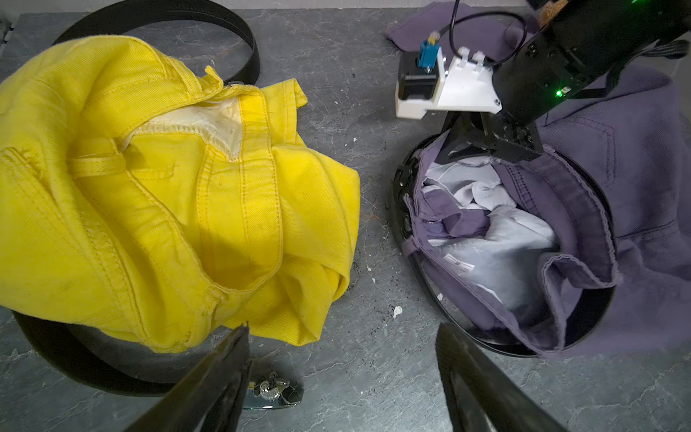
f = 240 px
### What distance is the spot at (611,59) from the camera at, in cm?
17.1 centimetres.

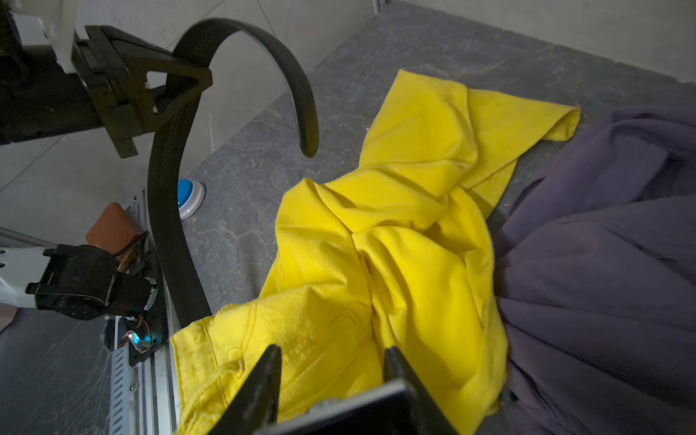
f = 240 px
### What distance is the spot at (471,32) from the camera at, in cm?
42.9 centimetres.

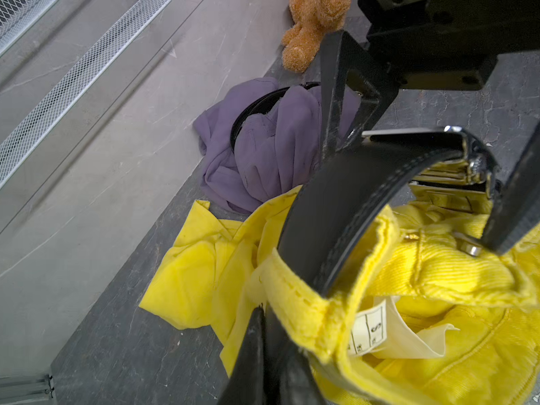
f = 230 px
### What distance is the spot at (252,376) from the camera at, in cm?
6.6 centimetres.

